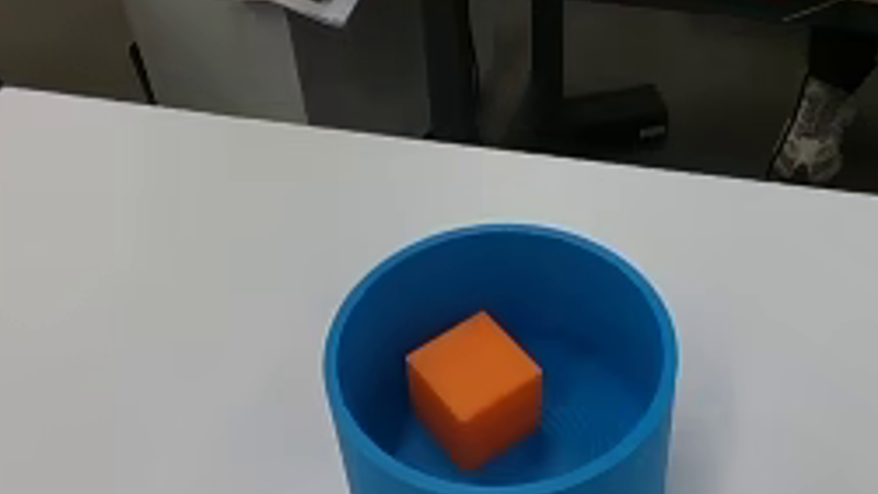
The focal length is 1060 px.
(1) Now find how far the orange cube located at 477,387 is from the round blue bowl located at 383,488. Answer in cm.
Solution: 9.4 cm.
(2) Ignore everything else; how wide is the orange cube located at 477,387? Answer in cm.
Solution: 6.6 cm.
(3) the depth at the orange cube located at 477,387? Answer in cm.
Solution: 54.1 cm.
